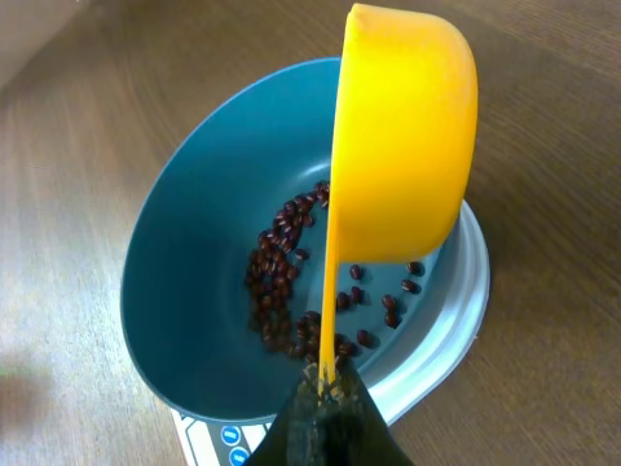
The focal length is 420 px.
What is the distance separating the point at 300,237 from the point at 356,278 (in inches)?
1.71

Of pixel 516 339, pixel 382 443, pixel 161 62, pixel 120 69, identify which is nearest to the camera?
pixel 382 443

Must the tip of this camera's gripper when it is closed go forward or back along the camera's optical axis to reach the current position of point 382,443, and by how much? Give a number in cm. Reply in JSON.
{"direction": "back", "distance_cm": 3.4}

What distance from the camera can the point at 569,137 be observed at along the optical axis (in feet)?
0.76

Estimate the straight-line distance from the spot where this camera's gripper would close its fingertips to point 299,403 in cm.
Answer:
2.3

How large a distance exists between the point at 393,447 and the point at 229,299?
0.644 feet

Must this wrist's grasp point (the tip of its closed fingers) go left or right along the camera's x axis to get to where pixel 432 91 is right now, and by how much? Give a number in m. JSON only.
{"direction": "right", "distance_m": 0.022}

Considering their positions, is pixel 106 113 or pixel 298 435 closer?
pixel 298 435

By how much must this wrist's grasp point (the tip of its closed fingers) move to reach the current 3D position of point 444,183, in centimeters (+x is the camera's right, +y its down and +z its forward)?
(2.6, -4.6, 0.1)

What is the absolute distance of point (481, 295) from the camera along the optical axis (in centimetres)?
20.1

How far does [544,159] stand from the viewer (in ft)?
0.77

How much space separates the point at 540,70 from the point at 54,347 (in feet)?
1.49

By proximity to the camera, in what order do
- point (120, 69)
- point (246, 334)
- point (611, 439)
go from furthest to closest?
point (120, 69)
point (246, 334)
point (611, 439)

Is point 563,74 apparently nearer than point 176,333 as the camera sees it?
No

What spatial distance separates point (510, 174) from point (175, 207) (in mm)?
195

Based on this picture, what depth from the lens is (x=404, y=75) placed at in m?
0.09

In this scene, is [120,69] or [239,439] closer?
[239,439]

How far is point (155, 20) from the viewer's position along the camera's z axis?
23.58 inches

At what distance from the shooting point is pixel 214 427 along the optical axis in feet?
0.82

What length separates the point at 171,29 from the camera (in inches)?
21.97

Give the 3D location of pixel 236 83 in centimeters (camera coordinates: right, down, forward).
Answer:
(-7.5, -15.1, 42.9)

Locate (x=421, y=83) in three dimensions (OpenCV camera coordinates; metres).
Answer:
(0.025, -0.033, 0.093)

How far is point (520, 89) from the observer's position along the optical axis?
262 mm

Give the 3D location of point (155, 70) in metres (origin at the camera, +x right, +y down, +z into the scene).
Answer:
(-0.191, -0.202, 0.531)

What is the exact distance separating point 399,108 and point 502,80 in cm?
22.2

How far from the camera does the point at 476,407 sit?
201 mm

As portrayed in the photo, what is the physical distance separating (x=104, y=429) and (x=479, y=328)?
0.28 metres
